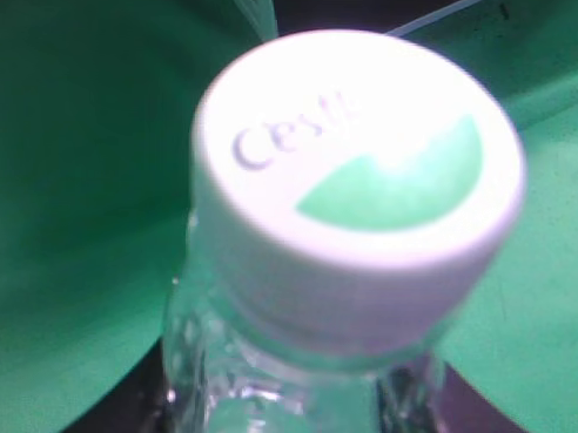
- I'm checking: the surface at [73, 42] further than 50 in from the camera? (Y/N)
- N
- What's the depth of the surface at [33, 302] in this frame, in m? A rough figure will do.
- 0.40 m, roughly.
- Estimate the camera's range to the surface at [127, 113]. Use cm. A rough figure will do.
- About 48 cm from the camera.
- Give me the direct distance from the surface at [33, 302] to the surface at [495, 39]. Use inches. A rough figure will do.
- About 16 in apart.
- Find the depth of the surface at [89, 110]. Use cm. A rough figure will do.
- It's roughly 48 cm from the lens.
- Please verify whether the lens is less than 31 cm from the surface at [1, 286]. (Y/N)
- N
